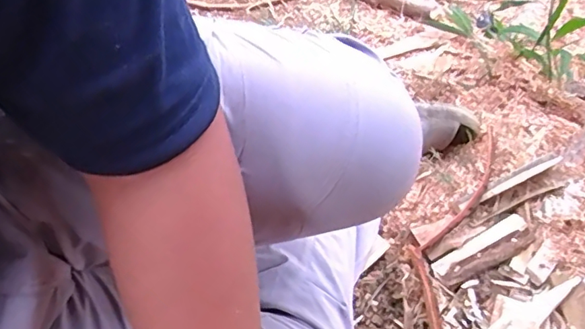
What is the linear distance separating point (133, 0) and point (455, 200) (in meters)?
0.67

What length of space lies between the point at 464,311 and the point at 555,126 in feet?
1.24

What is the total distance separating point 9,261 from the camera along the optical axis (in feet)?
1.15

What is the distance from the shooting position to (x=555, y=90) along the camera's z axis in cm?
95.8

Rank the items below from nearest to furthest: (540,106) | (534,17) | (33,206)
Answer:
1. (33,206)
2. (540,106)
3. (534,17)

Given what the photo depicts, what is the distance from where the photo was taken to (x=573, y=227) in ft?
2.50

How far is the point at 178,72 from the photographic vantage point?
0.27 metres

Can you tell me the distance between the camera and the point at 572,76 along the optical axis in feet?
3.57

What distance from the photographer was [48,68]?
231 mm

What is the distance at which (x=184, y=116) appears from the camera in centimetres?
28.0

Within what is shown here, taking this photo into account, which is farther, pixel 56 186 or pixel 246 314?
pixel 56 186

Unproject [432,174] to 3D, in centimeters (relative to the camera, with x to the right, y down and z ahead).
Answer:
(23.5, 1.7, 87.0)

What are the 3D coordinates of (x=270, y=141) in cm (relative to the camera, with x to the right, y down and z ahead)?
(-1.5, -1.6, 35.5)

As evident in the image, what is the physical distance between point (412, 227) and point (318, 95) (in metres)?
0.51

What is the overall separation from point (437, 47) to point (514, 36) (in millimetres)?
146

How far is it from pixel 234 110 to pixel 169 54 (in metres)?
0.09

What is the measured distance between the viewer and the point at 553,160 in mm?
789

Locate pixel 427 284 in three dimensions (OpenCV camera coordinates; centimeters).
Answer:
(19.4, 17.3, 74.5)

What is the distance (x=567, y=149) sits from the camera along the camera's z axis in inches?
33.31

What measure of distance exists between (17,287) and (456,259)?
0.60 metres

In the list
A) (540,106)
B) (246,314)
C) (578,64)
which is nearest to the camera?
(246,314)

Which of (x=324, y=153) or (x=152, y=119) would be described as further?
(x=324, y=153)
